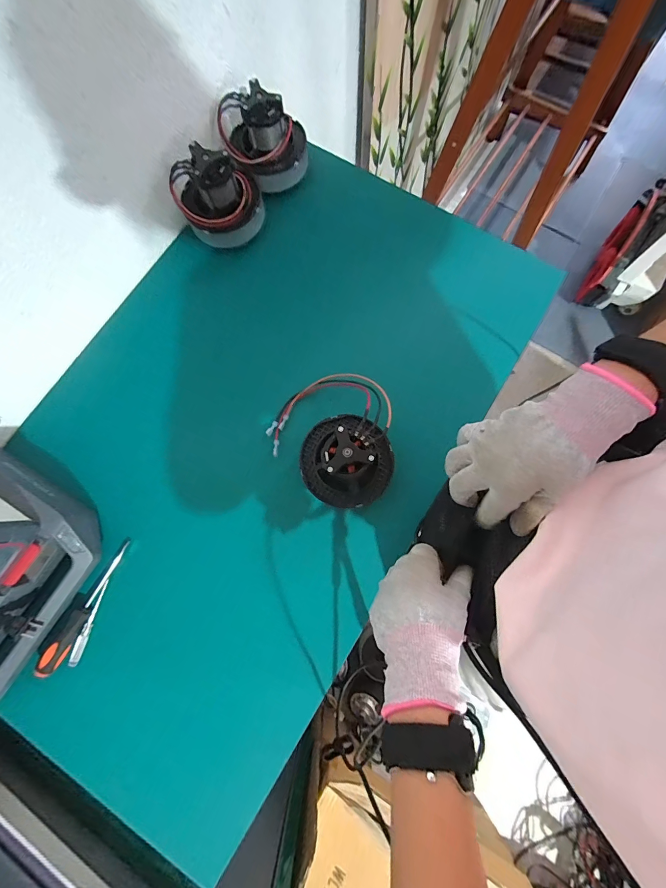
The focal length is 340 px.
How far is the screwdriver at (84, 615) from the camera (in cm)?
46.7
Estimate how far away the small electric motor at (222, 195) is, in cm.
52.8
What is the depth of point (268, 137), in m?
0.50
